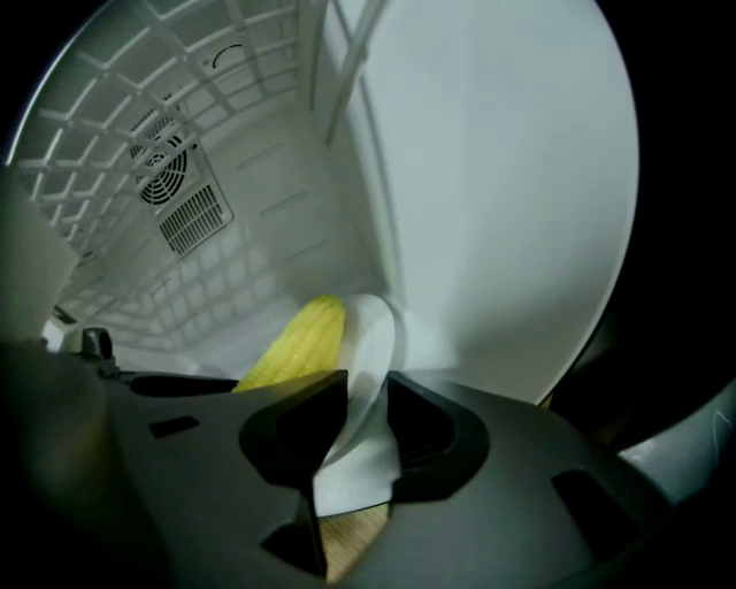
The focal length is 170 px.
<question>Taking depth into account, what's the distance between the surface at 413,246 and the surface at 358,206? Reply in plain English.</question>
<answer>Around 82 mm, point to point.</answer>
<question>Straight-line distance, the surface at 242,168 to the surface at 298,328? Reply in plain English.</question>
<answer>The distance is about 178 mm.</answer>
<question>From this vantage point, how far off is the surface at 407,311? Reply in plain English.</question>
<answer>It's about 147 mm away.</answer>
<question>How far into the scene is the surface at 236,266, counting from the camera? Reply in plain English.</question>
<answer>Its depth is about 178 mm.</answer>
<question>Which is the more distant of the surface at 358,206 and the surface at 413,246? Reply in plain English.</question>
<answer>The surface at 358,206 is more distant.</answer>
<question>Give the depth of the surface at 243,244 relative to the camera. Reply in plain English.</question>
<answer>I'd estimate 171 mm.</answer>
